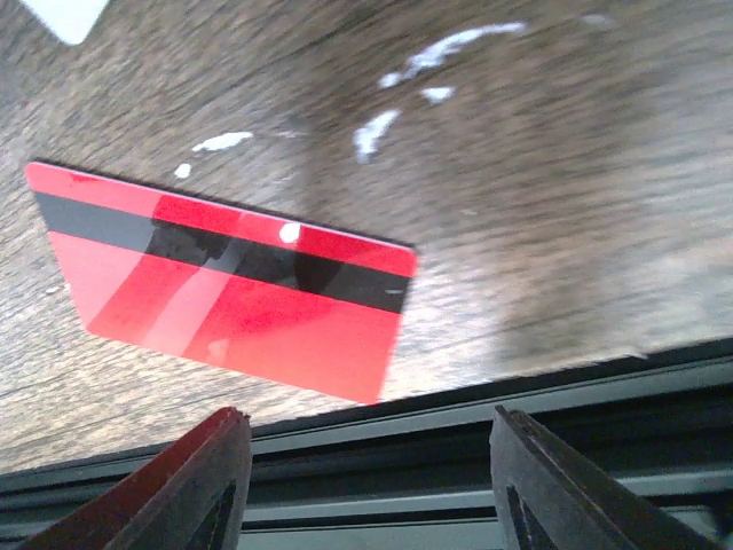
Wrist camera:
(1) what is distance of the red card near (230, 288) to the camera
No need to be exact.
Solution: 11 cm
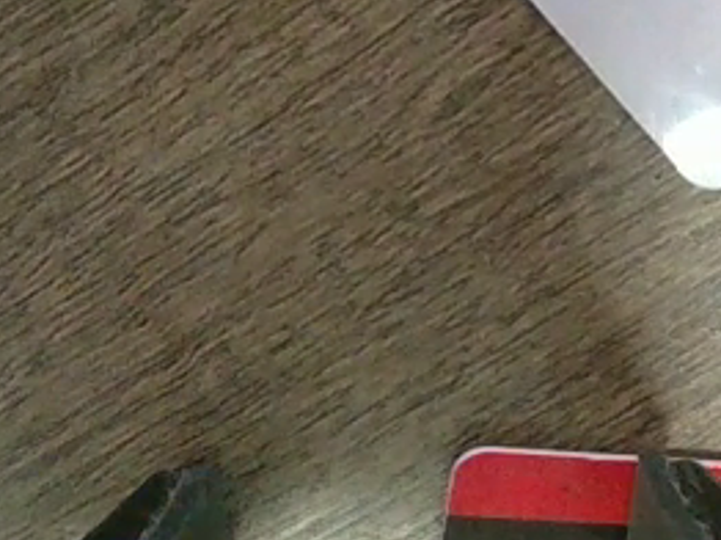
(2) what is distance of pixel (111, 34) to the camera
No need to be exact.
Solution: 8 cm
